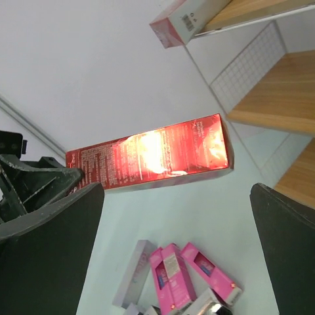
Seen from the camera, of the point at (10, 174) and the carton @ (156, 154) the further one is the point at (10, 174).
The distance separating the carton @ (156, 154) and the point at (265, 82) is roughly 12 in.
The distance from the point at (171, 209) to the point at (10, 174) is 20 in.
